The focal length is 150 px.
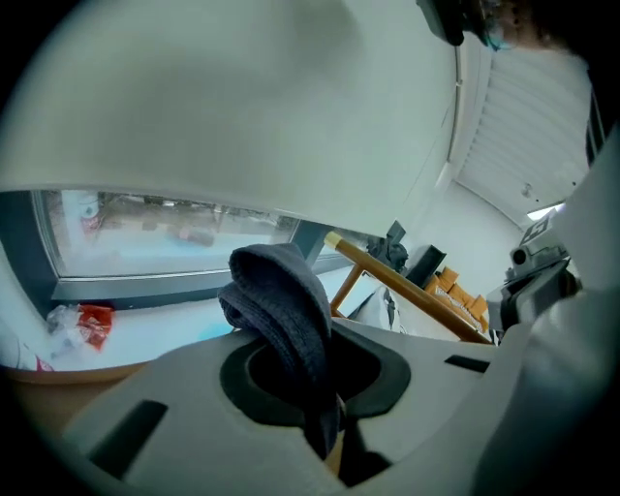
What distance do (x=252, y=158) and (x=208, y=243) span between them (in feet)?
1.37

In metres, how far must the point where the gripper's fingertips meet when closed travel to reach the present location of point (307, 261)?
0.52

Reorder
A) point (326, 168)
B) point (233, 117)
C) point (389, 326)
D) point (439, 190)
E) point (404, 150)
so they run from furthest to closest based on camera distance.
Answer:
point (439, 190) > point (389, 326) > point (404, 150) > point (326, 168) > point (233, 117)

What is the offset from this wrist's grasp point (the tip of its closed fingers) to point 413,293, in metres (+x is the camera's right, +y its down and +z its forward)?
(0.156, 0.023, 0.089)

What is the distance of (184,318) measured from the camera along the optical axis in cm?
33.1

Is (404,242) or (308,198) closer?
(308,198)

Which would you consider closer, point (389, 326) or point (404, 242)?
point (389, 326)

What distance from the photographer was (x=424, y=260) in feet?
9.26

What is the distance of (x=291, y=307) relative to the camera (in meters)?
0.08

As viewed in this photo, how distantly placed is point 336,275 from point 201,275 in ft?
2.73

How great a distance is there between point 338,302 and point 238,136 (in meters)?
0.35

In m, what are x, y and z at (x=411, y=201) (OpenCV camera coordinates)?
(1.012, -0.441, 1.260)

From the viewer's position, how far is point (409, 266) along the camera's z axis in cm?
308.2

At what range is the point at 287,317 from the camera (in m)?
0.07

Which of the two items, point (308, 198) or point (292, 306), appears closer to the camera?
point (292, 306)

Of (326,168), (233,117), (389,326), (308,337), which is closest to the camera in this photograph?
(308,337)

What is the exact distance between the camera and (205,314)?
0.38 meters

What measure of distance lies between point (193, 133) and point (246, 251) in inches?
8.07

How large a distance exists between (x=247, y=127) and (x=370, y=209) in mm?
616

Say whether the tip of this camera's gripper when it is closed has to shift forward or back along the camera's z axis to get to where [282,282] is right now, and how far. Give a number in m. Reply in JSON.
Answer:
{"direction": "back", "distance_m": 0.027}

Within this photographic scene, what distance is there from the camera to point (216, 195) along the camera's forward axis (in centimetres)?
21.3

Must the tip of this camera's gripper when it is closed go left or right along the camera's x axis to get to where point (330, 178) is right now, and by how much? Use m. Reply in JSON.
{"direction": "right", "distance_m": 0.049}

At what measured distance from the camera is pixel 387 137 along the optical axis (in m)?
0.43

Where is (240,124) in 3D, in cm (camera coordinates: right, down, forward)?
(-10.5, -18.4, 17.3)

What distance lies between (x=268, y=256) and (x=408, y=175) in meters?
1.07

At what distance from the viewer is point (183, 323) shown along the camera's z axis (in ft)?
1.04

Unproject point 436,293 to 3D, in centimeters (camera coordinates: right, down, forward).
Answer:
(282.5, 107.3, 258.2)
